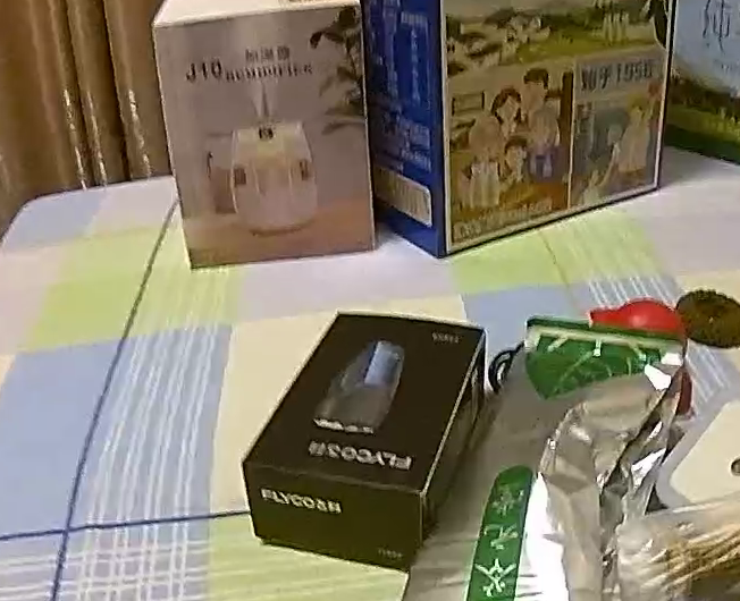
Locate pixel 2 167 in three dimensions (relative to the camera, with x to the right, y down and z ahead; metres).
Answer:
(-0.724, -0.281, 1.554)

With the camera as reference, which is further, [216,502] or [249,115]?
[249,115]

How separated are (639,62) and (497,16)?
0.143m

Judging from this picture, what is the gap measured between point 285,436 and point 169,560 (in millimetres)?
77

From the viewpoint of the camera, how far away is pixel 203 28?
20.14 inches

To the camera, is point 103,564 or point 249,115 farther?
point 249,115

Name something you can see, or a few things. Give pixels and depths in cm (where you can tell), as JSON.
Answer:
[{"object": "dark ring", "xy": [716, 313]}, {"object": "black box", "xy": [361, 446], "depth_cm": 34.4}, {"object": "white box", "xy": [270, 127], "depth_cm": 54.5}, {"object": "tall blue milk carton", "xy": [516, 50], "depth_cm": 53.7}, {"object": "shiny silver bag", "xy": [512, 591], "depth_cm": 28.9}]

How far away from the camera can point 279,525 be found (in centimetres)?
35.0

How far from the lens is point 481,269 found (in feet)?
1.844

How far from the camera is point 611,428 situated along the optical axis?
0.341 meters

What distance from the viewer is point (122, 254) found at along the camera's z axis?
62.8 cm

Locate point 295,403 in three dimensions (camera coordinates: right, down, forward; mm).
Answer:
(-33, 45, 375)

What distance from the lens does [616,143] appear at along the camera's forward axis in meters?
0.618

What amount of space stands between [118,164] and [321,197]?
110.6 cm

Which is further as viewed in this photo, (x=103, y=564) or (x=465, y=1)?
(x=465, y=1)

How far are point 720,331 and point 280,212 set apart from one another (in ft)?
0.969

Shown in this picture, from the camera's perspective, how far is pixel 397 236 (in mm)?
613

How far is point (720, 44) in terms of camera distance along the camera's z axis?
2.239ft
